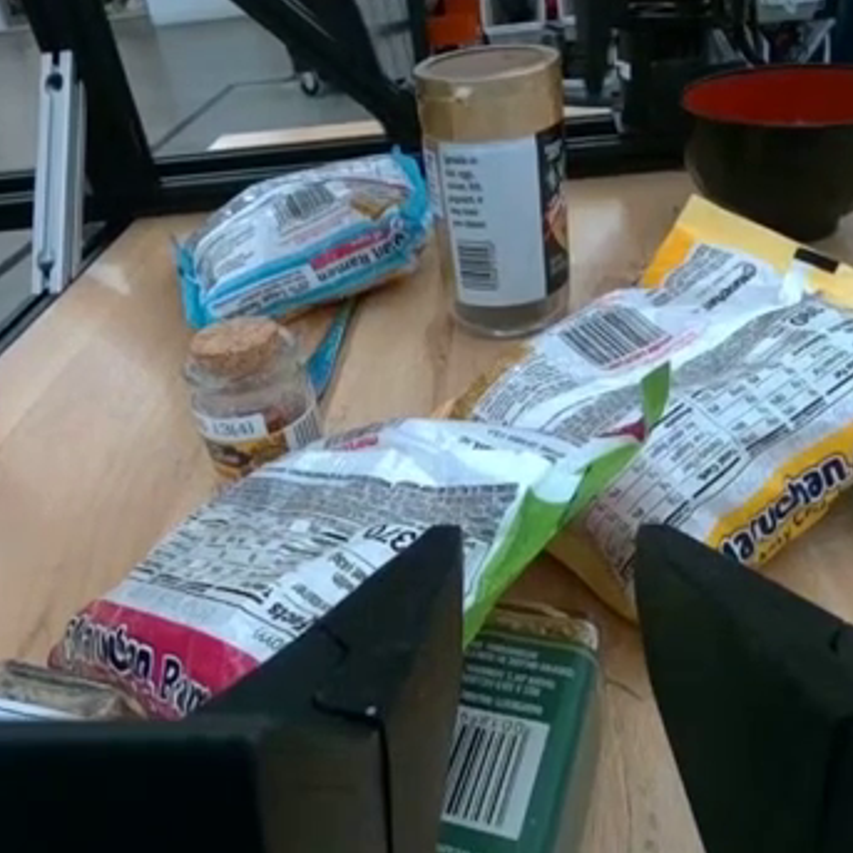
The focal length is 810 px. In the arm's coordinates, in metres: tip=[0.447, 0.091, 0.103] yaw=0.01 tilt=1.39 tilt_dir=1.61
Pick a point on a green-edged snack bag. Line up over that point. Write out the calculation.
Green-edged snack bag: pixel (274, 550)
Where the gripper would land: (576, 814)
Gap right in the image ≈ -0.058 m
Gap up in the image ≈ 0.048 m
Image right, in the arm's axes = (cos(yaw), sin(yaw)) = (cos(0.01), sin(0.01)) = (1.000, 0.010)
Image up, in the arm's axes = (-sin(yaw), cos(yaw)) = (-0.010, 1.000)
Move = gap right · image right + gap up · image up = -0.058 · (1.000, 0.010) + 0.048 · (-0.010, 1.000) = (-0.058, 0.047) m
New position = tip + move = (0.447, 0.091) + (-0.058, 0.047) = (0.389, 0.138) m
Length of the move = √((-0.058)² + 0.047²) = 0.075 m
Lined up already (within 0.02 m)? 0.075 ≥ 0.02, so no
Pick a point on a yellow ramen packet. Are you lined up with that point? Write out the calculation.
Yellow ramen packet: pixel (821, 364)
Where the gripper would land: (576, 814)
Gap right in the image ≈ 0.084 m
Gap up in the image ≈ 0.121 m
Image right, in the arm's axes = (cos(yaw), sin(yaw)) = (cos(0.01), sin(0.01)) = (1.000, 0.010)
Image up, in the arm's axes = (-sin(yaw), cos(yaw)) = (-0.010, 1.000)
Move = gap right · image right + gap up · image up = 0.084 · (1.000, 0.010) + 0.121 · (-0.010, 1.000) = (0.083, 0.122) m
New position = tip + move = (0.447, 0.091) + (0.083, 0.122) = (0.530, 0.213) m
Length of the move = √(0.083² + 0.122²) = 0.148 m
Lined up (within 0.02 m)? 0.148 ≥ 0.02, so no
